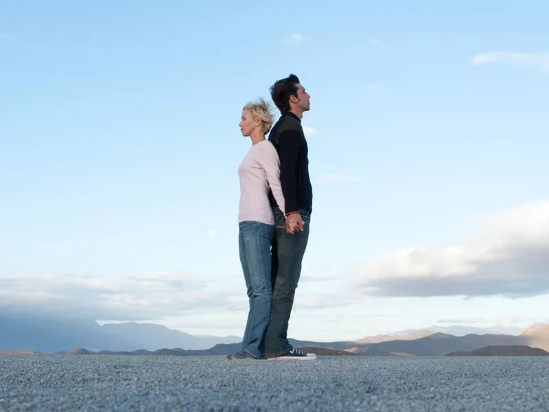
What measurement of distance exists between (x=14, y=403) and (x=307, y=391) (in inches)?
54.0

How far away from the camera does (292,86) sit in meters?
6.05

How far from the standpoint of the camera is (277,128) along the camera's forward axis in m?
5.88

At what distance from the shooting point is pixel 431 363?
17.8 feet

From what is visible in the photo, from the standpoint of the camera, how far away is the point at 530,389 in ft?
11.4

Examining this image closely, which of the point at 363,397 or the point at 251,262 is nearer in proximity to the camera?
the point at 363,397

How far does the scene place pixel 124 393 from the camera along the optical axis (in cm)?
306

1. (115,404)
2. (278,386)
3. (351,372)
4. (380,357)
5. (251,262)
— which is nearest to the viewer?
(115,404)

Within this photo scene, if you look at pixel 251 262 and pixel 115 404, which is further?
pixel 251 262

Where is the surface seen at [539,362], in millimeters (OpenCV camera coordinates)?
(2375, 1404, 5648)

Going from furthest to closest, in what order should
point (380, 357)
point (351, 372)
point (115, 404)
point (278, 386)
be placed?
1. point (380, 357)
2. point (351, 372)
3. point (278, 386)
4. point (115, 404)

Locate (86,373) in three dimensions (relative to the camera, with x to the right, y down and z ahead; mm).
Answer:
(-1233, 1094, 4129)

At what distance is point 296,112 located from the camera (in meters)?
6.03

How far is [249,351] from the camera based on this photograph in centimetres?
548

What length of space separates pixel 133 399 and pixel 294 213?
2800 millimetres

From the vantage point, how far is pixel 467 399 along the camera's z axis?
10.0 ft

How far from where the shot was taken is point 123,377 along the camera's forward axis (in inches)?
151

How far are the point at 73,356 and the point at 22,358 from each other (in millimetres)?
695

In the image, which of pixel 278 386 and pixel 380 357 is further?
pixel 380 357

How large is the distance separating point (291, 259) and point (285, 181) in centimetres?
69

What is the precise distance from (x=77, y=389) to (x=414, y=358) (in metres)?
4.30

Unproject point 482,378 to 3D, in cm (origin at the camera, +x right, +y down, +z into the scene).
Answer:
(137, 113, 416)

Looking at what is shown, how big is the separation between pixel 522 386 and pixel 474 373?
2.88 feet
